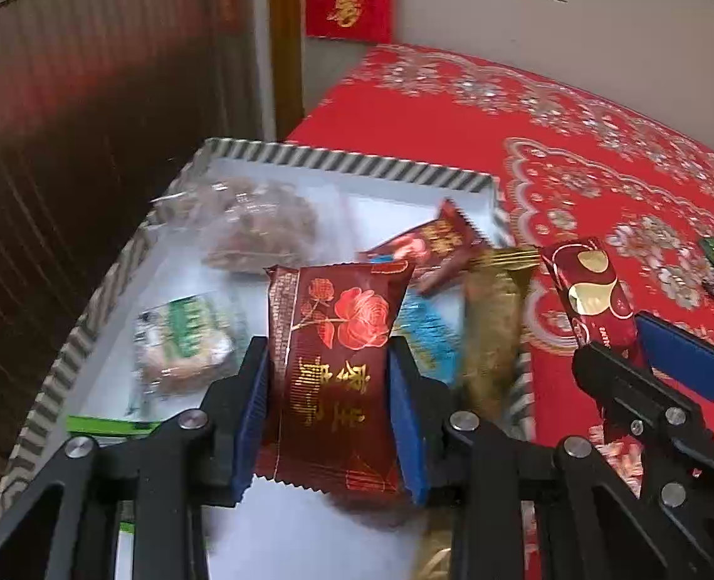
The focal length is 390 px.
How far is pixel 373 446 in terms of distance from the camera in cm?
10.6

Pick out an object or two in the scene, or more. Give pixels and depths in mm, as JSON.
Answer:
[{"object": "dark red rose-print snack pack", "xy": [337, 358], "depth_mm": 109}, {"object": "striped-rim white box", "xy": [350, 164], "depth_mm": 270}, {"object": "gold pack", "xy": [494, 321], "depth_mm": 173}, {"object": "green-white pack", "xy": [180, 340], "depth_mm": 178}]

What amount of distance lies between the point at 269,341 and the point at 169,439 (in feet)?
0.16

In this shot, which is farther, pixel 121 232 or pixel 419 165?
pixel 121 232

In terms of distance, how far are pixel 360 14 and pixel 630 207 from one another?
552 mm

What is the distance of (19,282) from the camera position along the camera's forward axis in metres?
0.28

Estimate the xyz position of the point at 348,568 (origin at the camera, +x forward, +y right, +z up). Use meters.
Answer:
(0.138, -0.001, -0.124)

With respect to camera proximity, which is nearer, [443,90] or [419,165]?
[419,165]

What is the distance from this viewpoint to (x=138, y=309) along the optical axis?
206mm

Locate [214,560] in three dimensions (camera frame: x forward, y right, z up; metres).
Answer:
(0.133, -0.060, -0.123)

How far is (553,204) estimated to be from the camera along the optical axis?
0.32m

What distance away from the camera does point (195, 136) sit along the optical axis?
1.688 feet

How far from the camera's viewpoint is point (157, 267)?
22.3cm

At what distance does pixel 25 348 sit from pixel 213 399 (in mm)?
387

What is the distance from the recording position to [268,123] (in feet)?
2.27

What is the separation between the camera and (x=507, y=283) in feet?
0.59

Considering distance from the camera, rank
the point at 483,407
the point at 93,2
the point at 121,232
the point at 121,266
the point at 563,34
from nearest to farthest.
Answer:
1. the point at 483,407
2. the point at 121,266
3. the point at 93,2
4. the point at 121,232
5. the point at 563,34

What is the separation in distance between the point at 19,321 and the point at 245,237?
0.996ft
